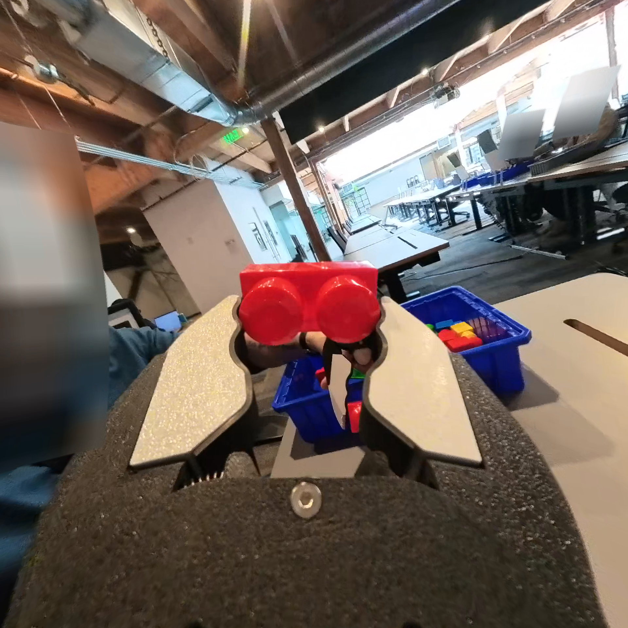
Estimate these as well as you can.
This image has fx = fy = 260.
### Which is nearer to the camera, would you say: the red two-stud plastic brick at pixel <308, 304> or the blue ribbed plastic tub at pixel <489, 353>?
The red two-stud plastic brick.

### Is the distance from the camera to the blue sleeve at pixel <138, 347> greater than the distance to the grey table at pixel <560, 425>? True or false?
True.

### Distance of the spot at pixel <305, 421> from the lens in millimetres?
477 millimetres.

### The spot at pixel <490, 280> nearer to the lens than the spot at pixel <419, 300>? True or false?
False.

